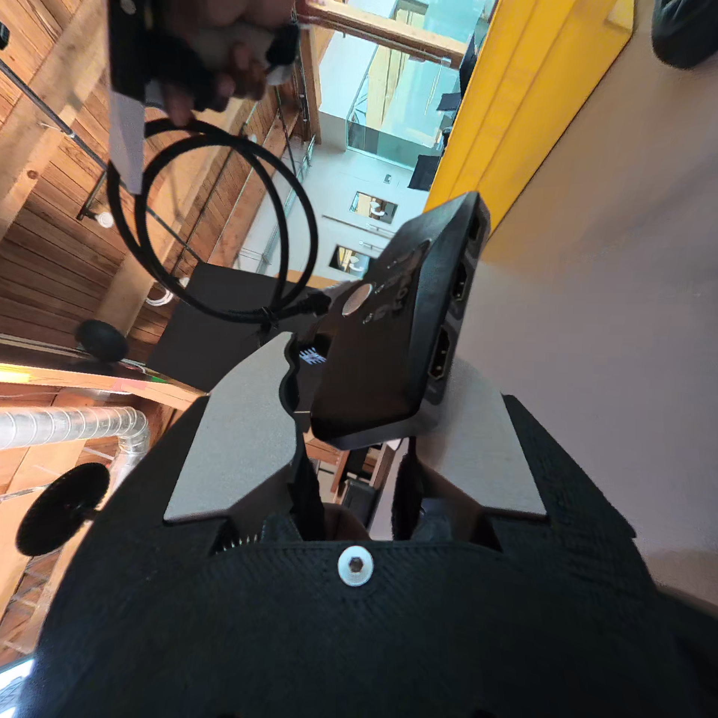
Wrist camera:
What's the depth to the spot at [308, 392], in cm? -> 58.0
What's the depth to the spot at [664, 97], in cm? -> 16.7
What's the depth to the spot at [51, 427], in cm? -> 201.4
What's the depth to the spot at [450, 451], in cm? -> 7.3
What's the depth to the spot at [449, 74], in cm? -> 446.6
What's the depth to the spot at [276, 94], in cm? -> 426.4
